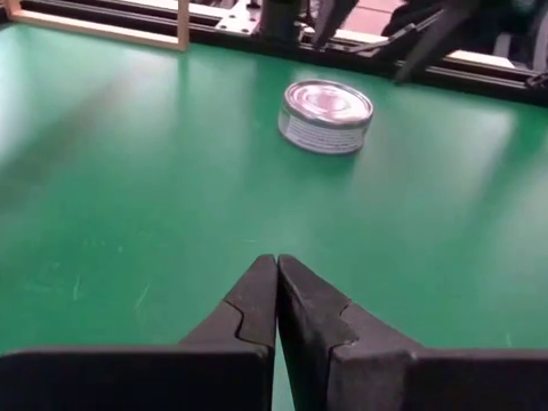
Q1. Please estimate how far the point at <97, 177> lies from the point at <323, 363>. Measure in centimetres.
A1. 25.4 centimetres

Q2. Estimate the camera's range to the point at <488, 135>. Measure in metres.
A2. 0.412 metres

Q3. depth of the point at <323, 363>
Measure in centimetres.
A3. 6.3 centimetres

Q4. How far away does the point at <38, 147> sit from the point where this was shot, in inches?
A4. 11.2 inches

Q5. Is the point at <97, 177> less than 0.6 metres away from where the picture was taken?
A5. Yes

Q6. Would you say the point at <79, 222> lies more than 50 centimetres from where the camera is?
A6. No

